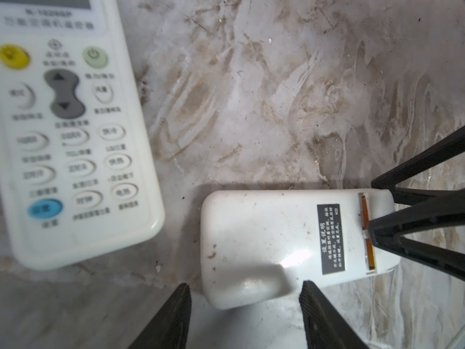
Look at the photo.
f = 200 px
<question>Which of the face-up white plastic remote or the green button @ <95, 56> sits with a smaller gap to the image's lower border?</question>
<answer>The face-up white plastic remote</answer>
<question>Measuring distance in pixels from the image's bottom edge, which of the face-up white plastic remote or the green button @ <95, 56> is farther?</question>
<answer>The green button</answer>
